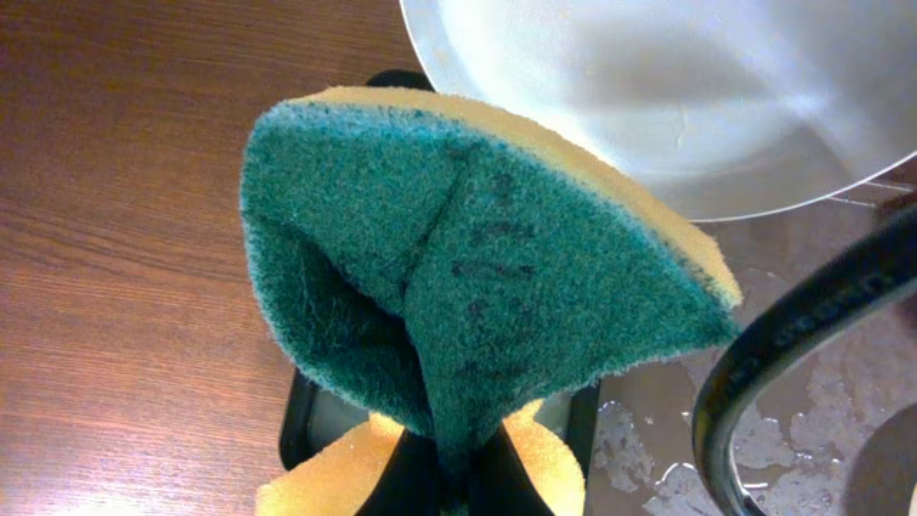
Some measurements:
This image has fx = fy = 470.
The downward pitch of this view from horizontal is 79°.
